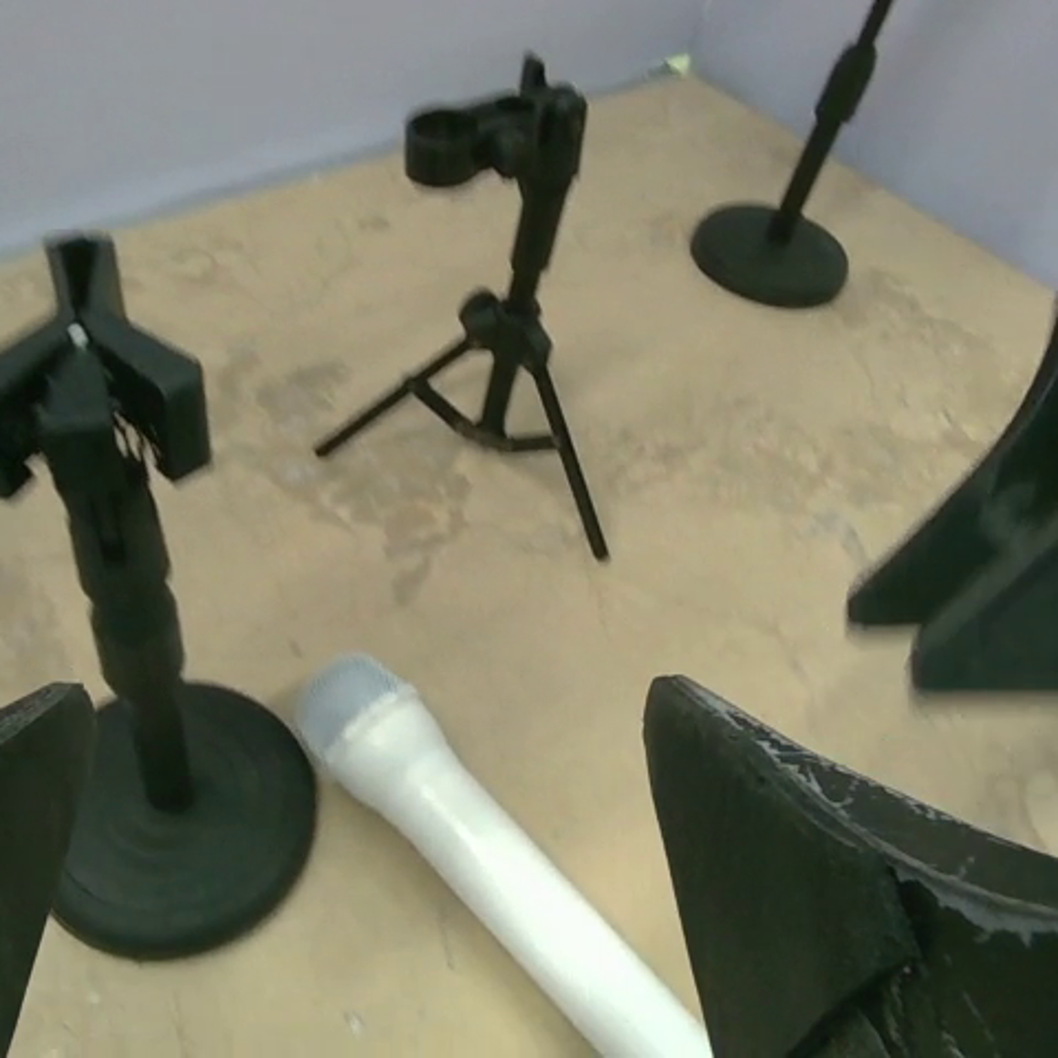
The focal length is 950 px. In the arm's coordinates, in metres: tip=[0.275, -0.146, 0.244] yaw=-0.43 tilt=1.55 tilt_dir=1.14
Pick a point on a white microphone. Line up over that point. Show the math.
White microphone: pixel (362, 717)
Where the gripper would land: below the image
Error right in the image: about 0.007 m
Error up in the image: about 0.105 m
Image right, in the arm's axes = (cos(yaw), sin(yaw)) = (cos(-0.43), sin(-0.43)) = (0.909, -0.417)
Image up, in the arm's axes = (-sin(yaw), cos(yaw)) = (0.417, 0.909)
Move = error right * image right + error up * image up = 0.007 * (0.909, -0.417) + 0.105 * (0.417, 0.909) = (0.050, 0.093) m
New position = tip + move = (0.275, -0.146) + (0.050, 0.093) = (0.325, -0.053) m
Distance to move = sqrt(0.050^2 + 0.093^2) = 0.106 m
Lined up before the move (within 0.02 m)? 0.106 >= 0.02, so no
